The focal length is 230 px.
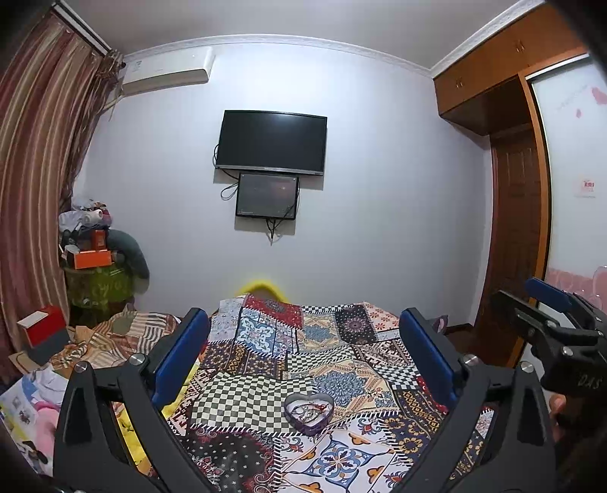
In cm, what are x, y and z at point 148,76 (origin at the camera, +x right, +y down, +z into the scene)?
(-125.8, -135.4, 118.9)

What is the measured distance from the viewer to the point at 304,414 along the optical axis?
36.8 centimetres

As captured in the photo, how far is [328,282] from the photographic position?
167.8 centimetres

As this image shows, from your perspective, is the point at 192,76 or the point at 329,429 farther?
the point at 192,76

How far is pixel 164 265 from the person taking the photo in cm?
151.2

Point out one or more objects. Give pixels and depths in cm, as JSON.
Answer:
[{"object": "patchwork bedspread", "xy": [342, 379], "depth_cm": 49.9}, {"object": "dark television", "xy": [270, 142], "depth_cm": 144.9}, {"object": "smaller screen", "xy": [266, 195], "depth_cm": 148.5}, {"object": "heart-shaped dish", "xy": [309, 413], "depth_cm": 37.1}]

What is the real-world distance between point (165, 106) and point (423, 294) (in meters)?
2.661

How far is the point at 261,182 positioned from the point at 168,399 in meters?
1.498

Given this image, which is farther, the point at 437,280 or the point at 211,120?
the point at 437,280

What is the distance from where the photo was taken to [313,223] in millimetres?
1614

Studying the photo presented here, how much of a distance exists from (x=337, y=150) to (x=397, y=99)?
0.772 m

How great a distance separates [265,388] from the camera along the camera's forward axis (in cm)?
47.1

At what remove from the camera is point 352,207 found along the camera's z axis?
64.31 inches

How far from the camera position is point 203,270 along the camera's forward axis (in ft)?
5.109

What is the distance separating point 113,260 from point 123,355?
79.3 centimetres

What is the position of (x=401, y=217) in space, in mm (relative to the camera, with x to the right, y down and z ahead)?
(756, -211, 1689)

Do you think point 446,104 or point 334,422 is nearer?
point 334,422

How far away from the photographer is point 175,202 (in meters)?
1.477
